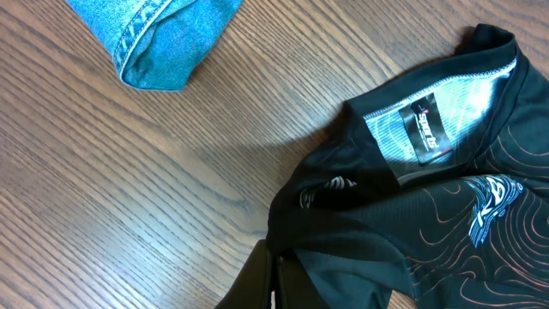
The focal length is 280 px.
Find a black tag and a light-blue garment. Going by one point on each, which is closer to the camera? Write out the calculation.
Black tag: at (420, 114), depth ≈ 22.3 cm
Light-blue garment: at (157, 34), depth ≈ 19.1 cm
Comparison: 19.1 < 22.3
Closer: light-blue garment
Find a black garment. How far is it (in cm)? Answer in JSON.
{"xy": [431, 233], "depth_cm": 23.3}
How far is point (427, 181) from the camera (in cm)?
23.4
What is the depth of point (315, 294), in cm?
5.9
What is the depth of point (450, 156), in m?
0.232
